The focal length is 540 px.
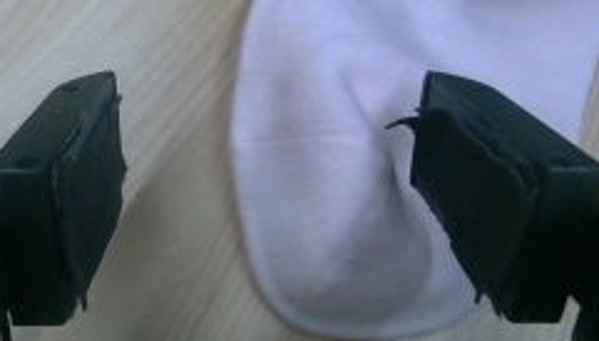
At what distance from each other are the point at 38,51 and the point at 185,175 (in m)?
0.05

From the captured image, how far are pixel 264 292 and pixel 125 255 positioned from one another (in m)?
0.03

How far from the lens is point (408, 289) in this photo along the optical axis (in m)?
0.11

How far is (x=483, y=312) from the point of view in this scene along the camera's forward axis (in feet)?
0.39

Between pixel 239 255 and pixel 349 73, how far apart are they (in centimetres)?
4.3

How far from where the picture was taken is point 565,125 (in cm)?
13.4

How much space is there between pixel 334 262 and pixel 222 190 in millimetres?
28

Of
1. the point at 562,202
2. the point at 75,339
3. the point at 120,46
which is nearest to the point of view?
the point at 562,202

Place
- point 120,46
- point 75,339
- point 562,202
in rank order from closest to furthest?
1. point 562,202
2. point 75,339
3. point 120,46

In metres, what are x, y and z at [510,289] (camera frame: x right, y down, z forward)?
(0.026, 0.015, 0.074)

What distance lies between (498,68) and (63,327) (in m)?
0.11

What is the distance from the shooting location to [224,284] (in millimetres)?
109

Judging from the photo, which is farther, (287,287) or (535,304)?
(287,287)

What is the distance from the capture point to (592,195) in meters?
0.07

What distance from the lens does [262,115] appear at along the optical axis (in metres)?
0.11

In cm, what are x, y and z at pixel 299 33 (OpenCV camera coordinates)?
(0.0, -2.8, 11.0)

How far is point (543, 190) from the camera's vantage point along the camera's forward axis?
0.226 feet

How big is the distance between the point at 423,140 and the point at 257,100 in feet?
0.11

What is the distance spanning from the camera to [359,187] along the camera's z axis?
0.328ft

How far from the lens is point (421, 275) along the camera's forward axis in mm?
113

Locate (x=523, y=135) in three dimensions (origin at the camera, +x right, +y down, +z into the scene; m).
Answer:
(0.029, -0.005, 0.076)

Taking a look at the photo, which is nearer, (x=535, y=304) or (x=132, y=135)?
(x=535, y=304)

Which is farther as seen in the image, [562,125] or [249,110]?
[562,125]
